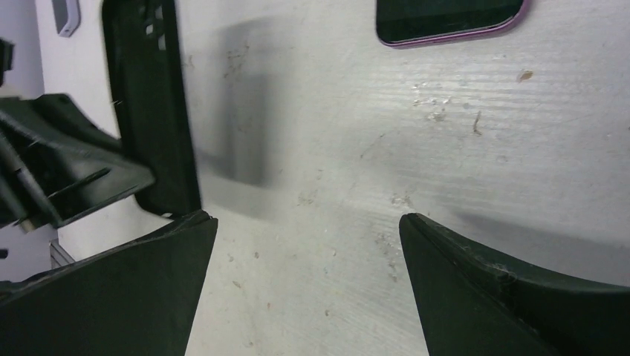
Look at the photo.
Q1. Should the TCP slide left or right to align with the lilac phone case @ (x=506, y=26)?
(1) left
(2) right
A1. 2

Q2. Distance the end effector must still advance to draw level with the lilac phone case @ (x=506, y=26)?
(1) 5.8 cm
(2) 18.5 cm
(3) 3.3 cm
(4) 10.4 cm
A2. 1

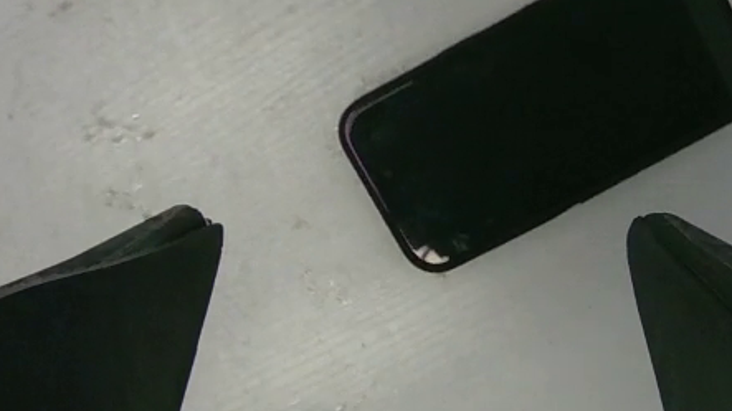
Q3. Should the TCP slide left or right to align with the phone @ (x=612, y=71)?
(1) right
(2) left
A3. 1

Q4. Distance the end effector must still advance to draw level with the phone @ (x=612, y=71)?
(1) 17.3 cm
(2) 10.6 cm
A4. 2

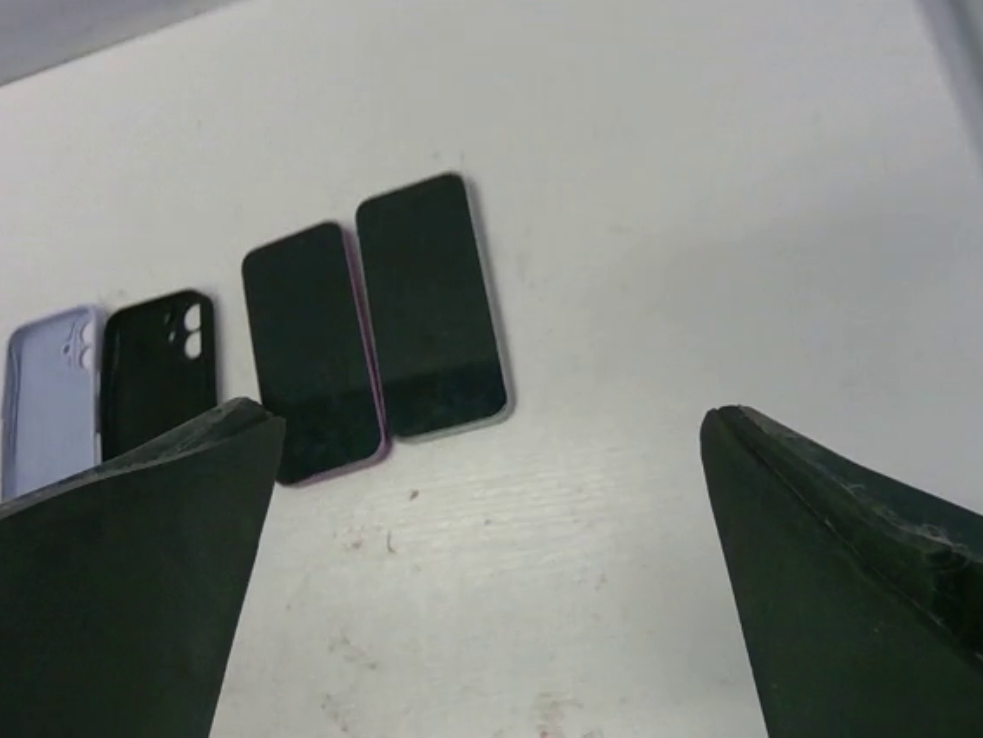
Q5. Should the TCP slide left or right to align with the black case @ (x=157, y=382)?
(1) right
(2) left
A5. 2

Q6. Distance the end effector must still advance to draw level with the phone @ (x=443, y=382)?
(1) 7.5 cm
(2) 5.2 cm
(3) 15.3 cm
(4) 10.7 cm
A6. 3

